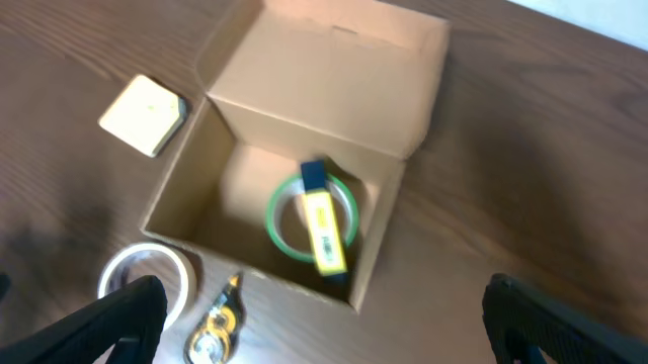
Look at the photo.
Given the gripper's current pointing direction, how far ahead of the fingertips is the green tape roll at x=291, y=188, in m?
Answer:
0.238 m.
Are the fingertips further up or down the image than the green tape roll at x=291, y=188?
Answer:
Down.
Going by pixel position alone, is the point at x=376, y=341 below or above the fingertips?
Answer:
Below.
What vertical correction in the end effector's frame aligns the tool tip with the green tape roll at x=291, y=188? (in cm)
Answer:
8.0 cm down.
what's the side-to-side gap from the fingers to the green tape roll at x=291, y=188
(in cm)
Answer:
3.3 cm to the left.
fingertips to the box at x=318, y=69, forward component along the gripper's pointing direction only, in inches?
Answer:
10.3 in.
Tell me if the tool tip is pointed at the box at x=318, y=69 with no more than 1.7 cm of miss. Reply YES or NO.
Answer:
NO.
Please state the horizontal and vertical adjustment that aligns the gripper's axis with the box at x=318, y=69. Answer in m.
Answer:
0.004 m to the left and 0.038 m up.
